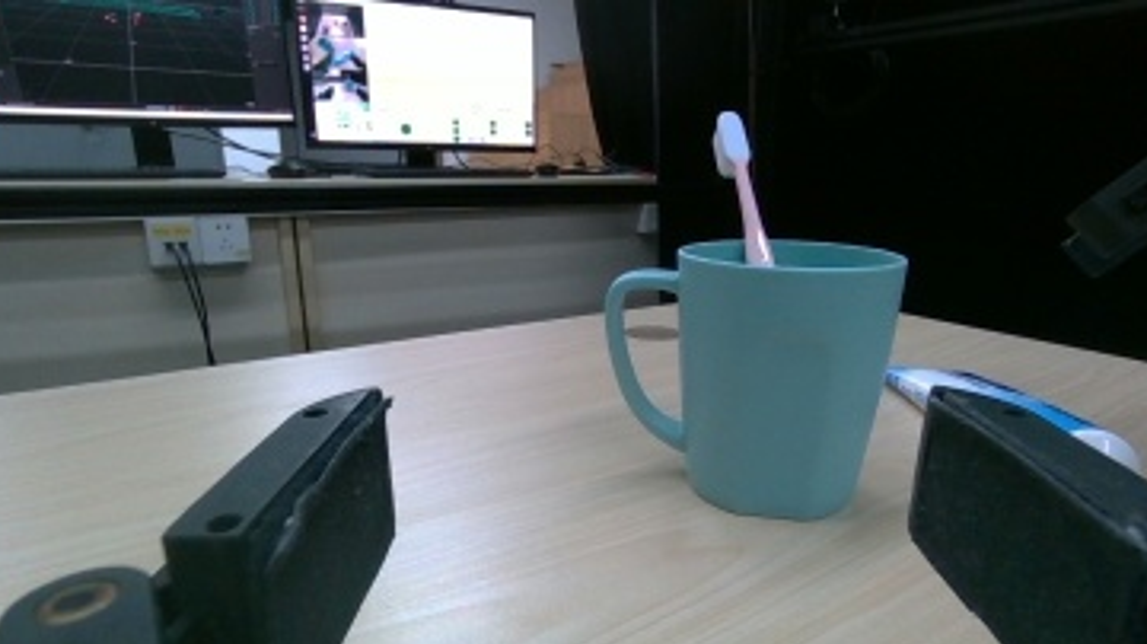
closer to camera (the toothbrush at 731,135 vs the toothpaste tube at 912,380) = toothbrush
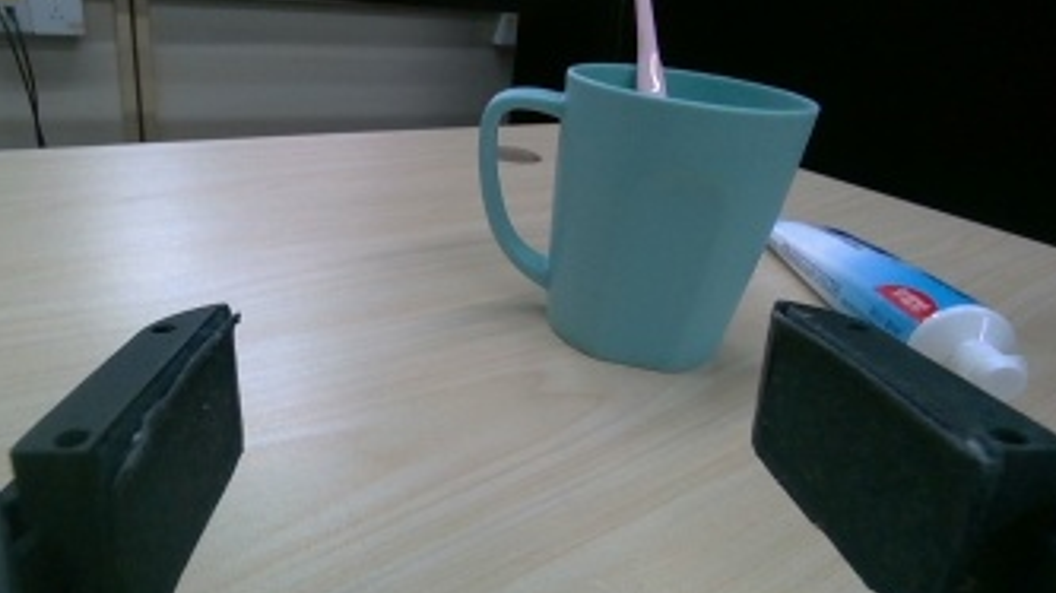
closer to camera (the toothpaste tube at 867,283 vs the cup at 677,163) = cup
